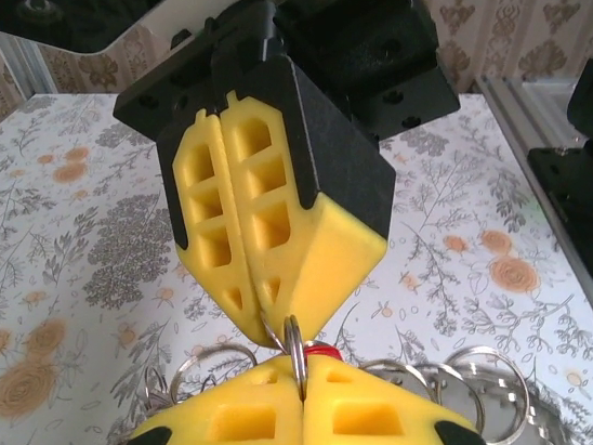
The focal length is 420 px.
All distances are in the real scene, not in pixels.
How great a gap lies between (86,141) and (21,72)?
25.6 cm

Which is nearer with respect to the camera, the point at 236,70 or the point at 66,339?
the point at 236,70

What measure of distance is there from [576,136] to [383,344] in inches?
15.64

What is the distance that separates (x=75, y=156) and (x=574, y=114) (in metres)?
0.55

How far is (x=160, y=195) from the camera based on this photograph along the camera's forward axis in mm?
469

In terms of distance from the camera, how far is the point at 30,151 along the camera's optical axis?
55.3cm

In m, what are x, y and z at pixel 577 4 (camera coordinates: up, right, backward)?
(0.300, 0.387, -0.577)

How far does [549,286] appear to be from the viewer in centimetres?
35.4

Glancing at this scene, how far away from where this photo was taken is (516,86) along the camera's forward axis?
2.059 ft

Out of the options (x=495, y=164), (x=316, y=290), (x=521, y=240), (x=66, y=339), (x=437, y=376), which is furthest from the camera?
(x=495, y=164)

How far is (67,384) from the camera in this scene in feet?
1.00

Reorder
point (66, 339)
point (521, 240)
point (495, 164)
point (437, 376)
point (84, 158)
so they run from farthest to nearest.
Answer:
point (84, 158) → point (495, 164) → point (521, 240) → point (66, 339) → point (437, 376)

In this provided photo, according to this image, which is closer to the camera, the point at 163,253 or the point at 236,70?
the point at 236,70

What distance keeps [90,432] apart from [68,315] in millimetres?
109

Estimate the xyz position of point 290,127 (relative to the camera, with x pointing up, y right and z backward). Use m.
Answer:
(0.023, -0.001, -0.101)

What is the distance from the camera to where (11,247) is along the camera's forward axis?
16.41 inches

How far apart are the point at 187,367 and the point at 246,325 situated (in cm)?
22.4

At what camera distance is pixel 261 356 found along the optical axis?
0.32 m

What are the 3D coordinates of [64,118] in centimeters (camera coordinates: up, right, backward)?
(15.4, -34.3, -61.7)

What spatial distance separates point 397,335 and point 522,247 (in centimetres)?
15.8

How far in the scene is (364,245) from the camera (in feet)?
0.36

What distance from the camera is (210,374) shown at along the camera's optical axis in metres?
0.31

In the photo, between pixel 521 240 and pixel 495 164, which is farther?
pixel 495 164
